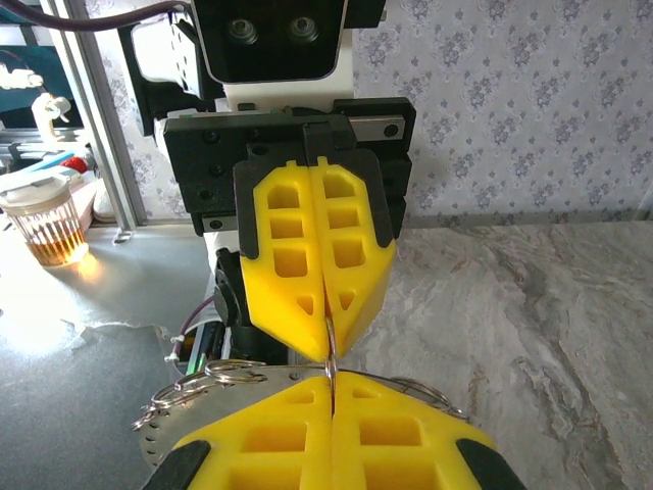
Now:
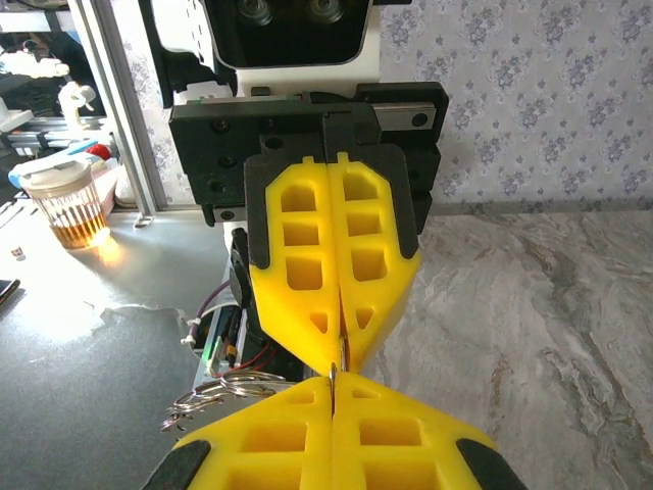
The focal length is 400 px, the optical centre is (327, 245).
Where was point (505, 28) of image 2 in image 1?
[476, 51]
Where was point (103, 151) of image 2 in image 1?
[79, 164]
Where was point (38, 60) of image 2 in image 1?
[10, 71]
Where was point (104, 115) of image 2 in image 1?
[80, 127]
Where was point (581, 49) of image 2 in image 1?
[546, 72]
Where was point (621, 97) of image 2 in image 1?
[584, 116]
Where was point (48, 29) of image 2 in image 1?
[23, 43]
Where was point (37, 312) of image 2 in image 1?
[14, 333]
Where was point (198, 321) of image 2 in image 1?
[181, 338]
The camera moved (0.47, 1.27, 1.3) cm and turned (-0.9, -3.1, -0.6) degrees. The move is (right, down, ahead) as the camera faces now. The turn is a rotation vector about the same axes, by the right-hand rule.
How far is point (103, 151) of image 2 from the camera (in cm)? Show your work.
Match in image 1: (79, 164)
Lens distortion: small
With the camera's turn undone = (79, 164) rotated by (0.9, 3.1, 0.6) degrees = (108, 158)
Parallax in y = 158 - 151 = 7 px, too small to triangulate
Estimated depth ~ 87.7 cm
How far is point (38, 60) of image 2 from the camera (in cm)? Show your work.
Match in image 1: (10, 71)
Lens distortion: small
With the camera's turn undone = (10, 71) rotated by (0.9, 3.1, 0.6) degrees = (44, 67)
Parallax in y = 67 - 60 = 7 px, too small to triangulate
Estimated depth ~ 93.9 cm
